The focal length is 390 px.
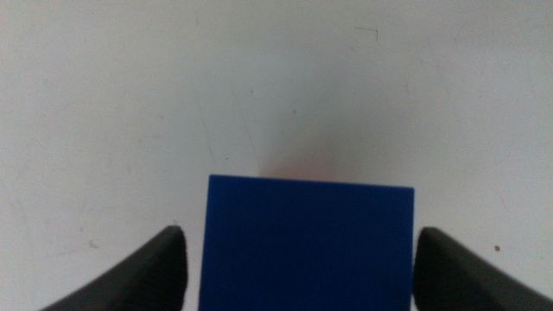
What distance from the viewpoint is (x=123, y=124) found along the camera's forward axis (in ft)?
0.782

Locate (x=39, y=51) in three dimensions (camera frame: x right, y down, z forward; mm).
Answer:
(-142, -65, 241)

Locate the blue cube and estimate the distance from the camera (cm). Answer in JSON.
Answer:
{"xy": [307, 246], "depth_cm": 11.0}

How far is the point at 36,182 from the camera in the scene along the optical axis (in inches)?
9.15

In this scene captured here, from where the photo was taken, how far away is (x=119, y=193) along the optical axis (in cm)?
23.4

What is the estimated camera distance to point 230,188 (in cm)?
11.1

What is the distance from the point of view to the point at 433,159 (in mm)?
244

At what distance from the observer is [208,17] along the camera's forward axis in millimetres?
249

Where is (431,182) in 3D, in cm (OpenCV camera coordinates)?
(9.9, 1.6, 24.2)

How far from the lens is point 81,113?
23.8cm

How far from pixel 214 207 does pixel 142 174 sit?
0.139 meters

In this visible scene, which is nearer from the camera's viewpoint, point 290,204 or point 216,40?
point 290,204

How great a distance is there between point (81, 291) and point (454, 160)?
225mm

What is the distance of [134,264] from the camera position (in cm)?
9.3

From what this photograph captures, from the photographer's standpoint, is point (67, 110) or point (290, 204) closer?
point (290, 204)

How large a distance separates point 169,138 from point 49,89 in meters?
0.079

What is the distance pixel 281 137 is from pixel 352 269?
14.1cm
